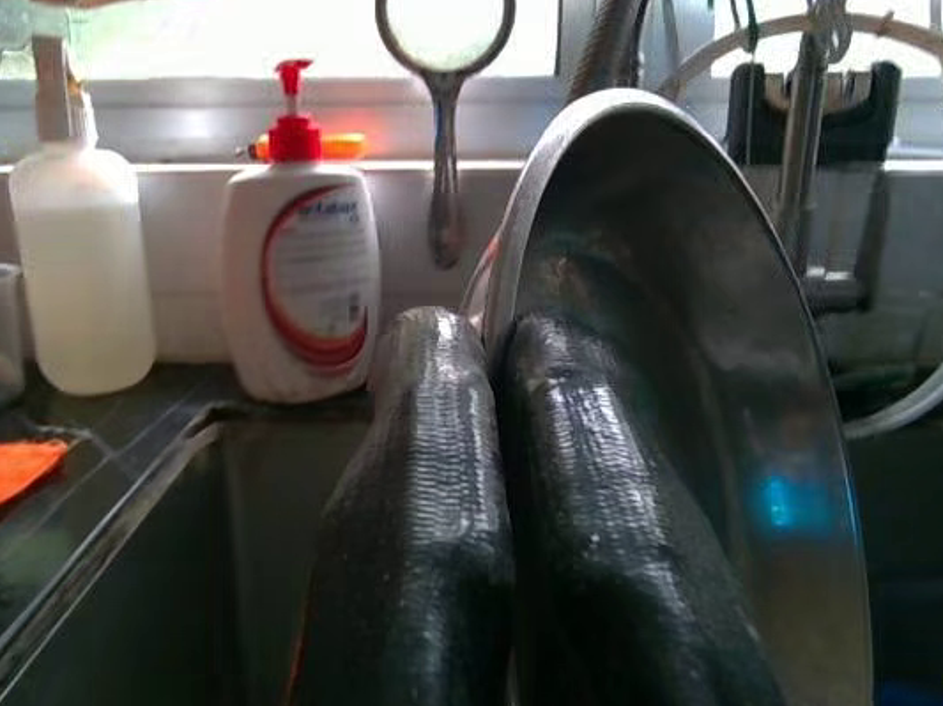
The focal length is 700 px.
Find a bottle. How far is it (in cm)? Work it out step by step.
Position in the image: (71, 190)
Edges: (49, 38), (105, 391)
Apparent size = √((105 − 49)² + (391 − 38)²) = 357 px
Physical size ≈ 20.6 cm
Distance from the camera = focal length × physical size / apparent size = 700 × 20.6 / 357 = 40.4 cm
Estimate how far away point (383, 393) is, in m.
0.077
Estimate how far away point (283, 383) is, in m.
0.408
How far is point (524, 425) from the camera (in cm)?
7.6
